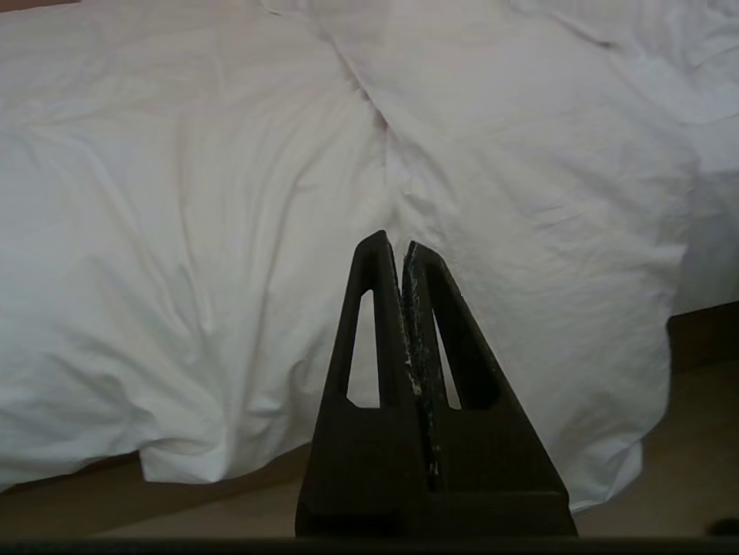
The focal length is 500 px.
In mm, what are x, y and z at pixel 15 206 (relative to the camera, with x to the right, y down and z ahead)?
(-398, -80, 554)

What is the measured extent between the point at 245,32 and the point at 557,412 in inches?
37.74

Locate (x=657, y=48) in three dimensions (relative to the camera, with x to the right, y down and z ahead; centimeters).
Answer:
(43.3, -34.5, 75.5)

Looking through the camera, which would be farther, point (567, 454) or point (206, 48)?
point (206, 48)

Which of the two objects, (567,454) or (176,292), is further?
(567,454)

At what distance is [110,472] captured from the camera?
30.91 inches

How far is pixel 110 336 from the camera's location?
0.50m

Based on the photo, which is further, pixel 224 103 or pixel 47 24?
pixel 47 24

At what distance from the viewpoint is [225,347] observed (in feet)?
1.66

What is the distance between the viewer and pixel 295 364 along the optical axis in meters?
0.50

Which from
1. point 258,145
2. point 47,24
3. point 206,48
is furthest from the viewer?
point 47,24

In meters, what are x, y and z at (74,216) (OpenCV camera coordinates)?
(-0.324, -0.067, 0.542)

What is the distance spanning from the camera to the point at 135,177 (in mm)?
576

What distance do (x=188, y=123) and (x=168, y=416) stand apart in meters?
0.37

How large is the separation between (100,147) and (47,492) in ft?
1.84

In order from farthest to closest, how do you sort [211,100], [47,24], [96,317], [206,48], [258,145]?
[47,24]
[206,48]
[211,100]
[258,145]
[96,317]

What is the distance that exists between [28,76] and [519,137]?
3.340ft

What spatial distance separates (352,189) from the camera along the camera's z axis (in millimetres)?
547

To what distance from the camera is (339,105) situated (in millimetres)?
639

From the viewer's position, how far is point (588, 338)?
1.757 ft

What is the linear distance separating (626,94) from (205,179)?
49.1cm

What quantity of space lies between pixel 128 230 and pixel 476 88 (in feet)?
1.35

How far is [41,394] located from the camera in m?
0.49
